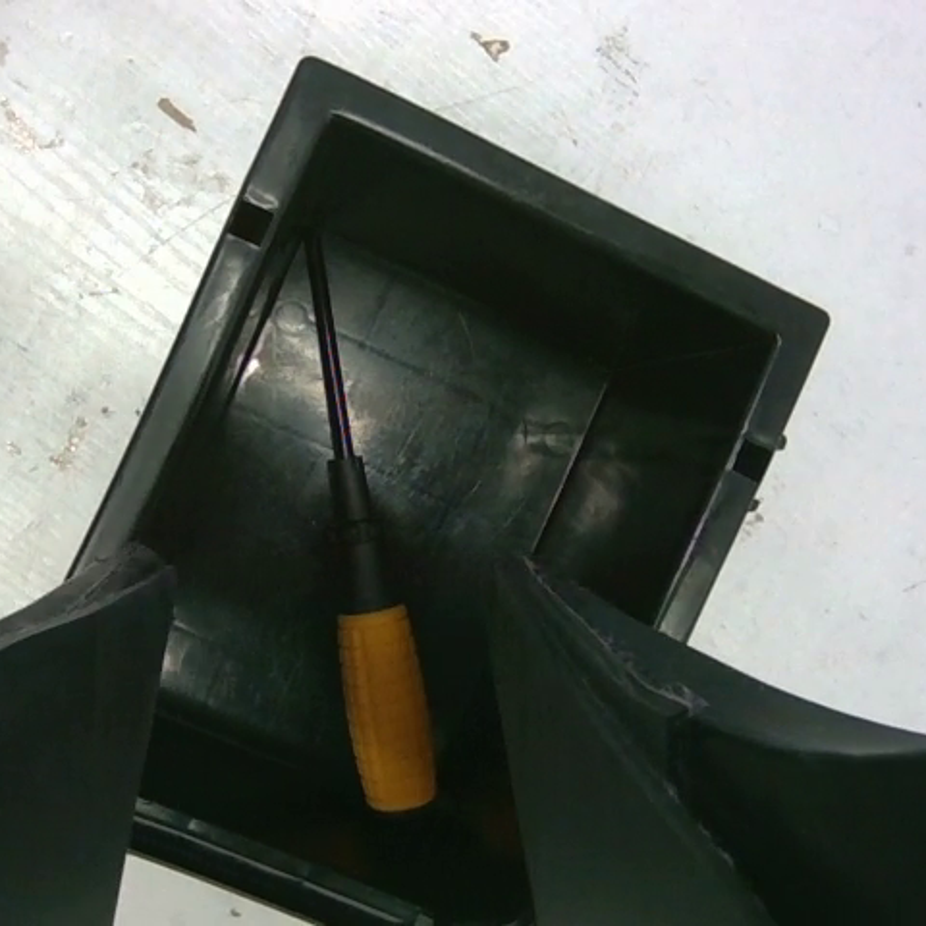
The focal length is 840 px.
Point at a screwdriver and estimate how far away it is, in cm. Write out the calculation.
Position in the image: (390, 724)
Edge pixels: (305, 260), (405, 811)
Apparent size = √((405 − 305)² + (811 − 260)²) = 560 px
Physical size ≈ 15.1 cm
Depth = focal length × physical size ÷ apparent size = 840 × 15.1 ÷ 560 = 22.6 cm
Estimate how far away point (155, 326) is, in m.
0.233
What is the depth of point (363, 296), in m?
0.235
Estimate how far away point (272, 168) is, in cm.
16.1
